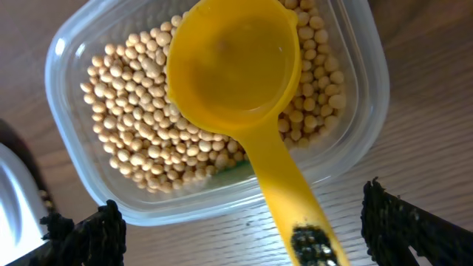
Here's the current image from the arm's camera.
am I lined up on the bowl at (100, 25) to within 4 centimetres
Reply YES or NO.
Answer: NO
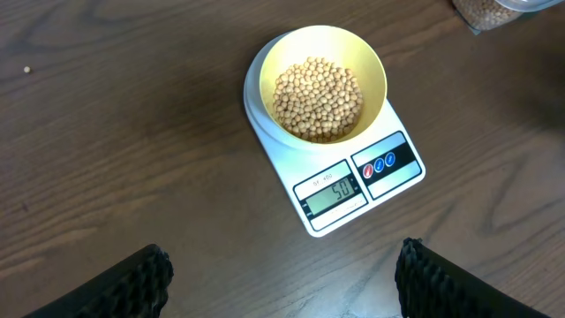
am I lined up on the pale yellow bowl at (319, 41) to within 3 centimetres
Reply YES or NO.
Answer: NO
